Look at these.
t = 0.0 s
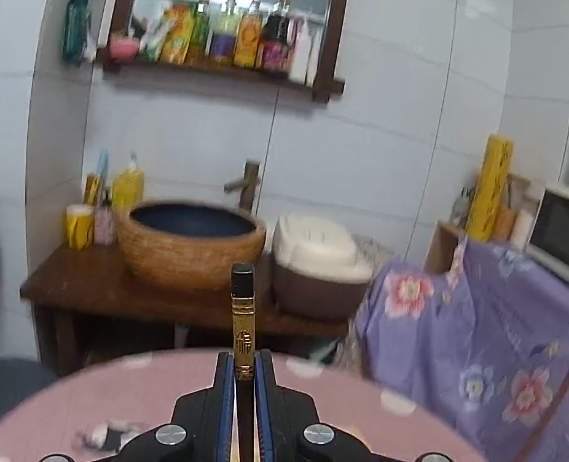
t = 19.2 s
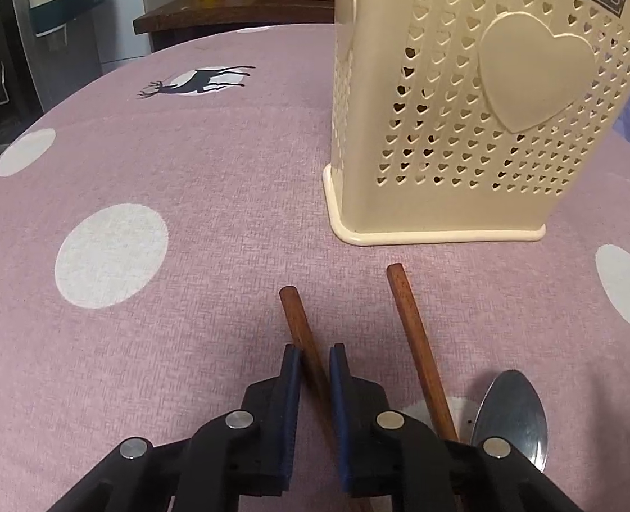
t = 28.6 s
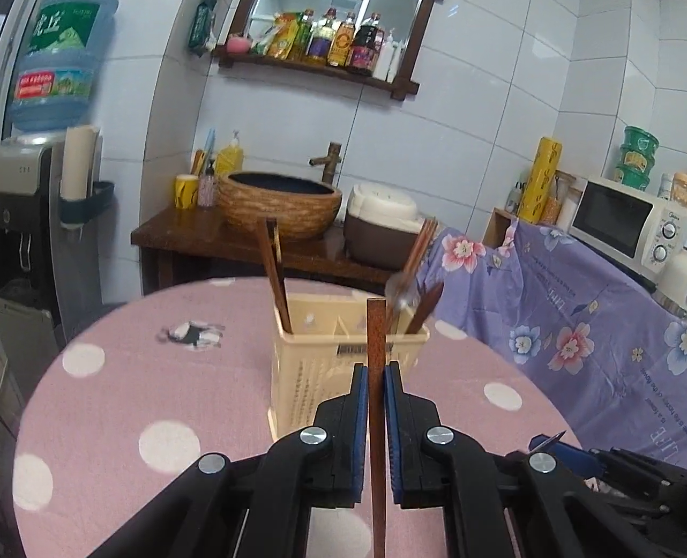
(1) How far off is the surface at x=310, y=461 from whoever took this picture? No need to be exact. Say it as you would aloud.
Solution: seven centimetres
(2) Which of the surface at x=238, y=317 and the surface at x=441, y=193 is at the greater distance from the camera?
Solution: the surface at x=441, y=193
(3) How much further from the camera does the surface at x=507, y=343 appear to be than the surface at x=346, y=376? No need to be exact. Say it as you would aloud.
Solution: sixty-three centimetres
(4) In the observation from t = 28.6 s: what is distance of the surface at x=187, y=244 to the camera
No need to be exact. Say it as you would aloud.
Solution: eighty centimetres
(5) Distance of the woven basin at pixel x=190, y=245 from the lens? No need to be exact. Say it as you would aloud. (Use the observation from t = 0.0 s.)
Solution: seventy-nine centimetres
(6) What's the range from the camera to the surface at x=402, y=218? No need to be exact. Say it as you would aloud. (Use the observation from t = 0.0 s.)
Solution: one hundred thirty-five centimetres
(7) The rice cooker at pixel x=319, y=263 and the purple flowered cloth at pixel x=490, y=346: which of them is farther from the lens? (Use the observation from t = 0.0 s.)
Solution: the purple flowered cloth
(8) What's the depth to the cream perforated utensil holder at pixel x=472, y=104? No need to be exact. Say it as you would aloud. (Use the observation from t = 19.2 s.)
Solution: eleven centimetres
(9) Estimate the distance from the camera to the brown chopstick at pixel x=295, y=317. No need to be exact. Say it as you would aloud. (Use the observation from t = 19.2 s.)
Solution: fourteen centimetres
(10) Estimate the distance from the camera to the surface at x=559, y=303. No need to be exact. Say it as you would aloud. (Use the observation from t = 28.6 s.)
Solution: eighty-six centimetres
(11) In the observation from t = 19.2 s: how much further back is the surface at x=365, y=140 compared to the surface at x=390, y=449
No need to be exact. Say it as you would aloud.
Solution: five centimetres
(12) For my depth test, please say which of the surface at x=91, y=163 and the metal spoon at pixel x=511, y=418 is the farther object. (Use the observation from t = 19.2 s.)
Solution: the surface at x=91, y=163
